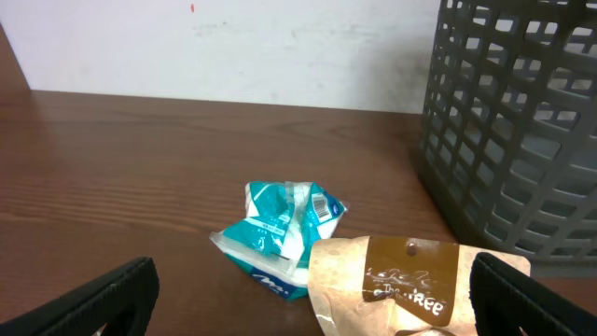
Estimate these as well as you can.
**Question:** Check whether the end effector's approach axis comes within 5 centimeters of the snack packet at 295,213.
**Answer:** no

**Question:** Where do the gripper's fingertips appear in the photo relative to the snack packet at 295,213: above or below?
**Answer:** below

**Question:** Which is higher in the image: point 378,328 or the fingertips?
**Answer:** the fingertips

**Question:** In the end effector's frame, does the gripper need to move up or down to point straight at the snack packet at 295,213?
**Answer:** down

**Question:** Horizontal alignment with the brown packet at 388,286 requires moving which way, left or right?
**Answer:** right

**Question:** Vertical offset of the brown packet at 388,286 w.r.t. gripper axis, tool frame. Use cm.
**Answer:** 10.7 centimeters down

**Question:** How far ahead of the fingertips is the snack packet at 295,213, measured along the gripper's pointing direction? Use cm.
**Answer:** 15.5 centimeters

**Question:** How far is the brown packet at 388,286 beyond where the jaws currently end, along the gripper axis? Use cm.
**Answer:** 9.5 centimeters

